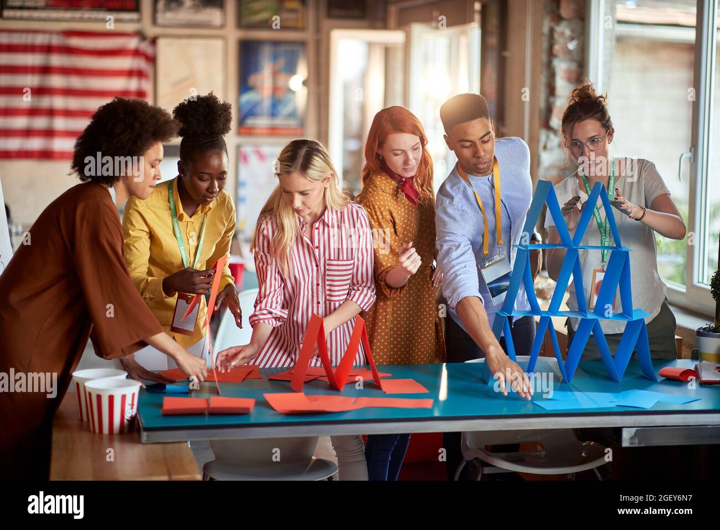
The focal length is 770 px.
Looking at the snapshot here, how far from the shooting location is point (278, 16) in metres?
6.57

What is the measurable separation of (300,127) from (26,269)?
502cm

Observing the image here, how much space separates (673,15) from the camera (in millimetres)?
3754

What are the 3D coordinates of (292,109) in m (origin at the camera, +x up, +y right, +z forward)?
(1.35, -0.59, 6.74)

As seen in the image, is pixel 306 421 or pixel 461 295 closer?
pixel 306 421

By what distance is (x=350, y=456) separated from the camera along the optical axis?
233 cm

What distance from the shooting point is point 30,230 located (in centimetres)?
197

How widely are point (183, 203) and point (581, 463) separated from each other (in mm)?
1559

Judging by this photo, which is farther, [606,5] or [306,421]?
[606,5]

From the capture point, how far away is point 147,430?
181 cm

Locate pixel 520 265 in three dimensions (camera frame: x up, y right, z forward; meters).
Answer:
(0.00, 0.47, 2.24)

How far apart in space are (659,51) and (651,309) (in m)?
1.88

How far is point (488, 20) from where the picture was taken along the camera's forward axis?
4.72 m

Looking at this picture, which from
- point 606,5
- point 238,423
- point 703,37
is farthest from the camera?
point 606,5

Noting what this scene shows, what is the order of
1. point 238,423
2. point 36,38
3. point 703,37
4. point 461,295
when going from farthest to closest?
point 36,38, point 703,37, point 461,295, point 238,423

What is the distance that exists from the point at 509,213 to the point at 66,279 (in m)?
1.43

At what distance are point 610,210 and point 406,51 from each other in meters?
3.84

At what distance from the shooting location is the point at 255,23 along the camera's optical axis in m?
6.57

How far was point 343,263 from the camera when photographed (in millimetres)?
2418

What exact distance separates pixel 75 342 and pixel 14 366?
153mm

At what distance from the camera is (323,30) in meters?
6.66

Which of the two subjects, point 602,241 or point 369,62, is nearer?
point 602,241

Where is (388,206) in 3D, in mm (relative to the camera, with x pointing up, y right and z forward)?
(195, 95, 2586)
